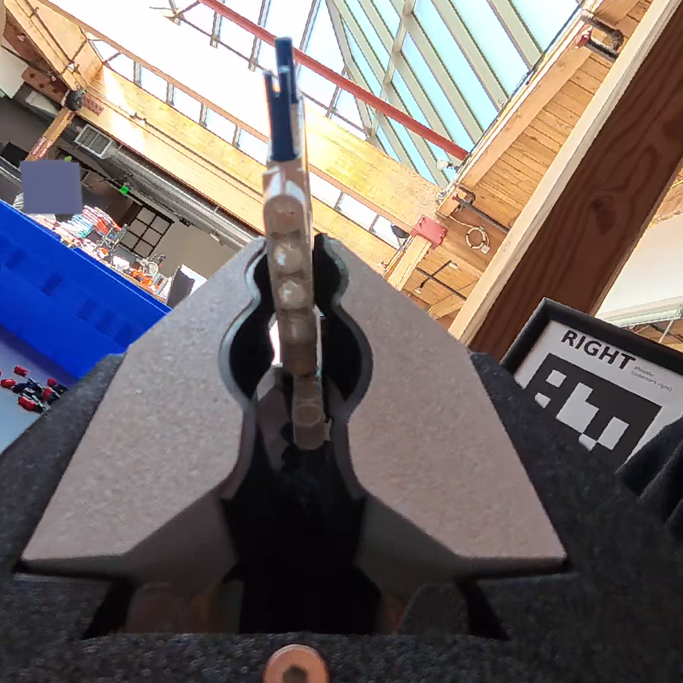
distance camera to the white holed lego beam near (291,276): 113 mm
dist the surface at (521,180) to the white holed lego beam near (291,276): 5089 mm
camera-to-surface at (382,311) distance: 108 mm
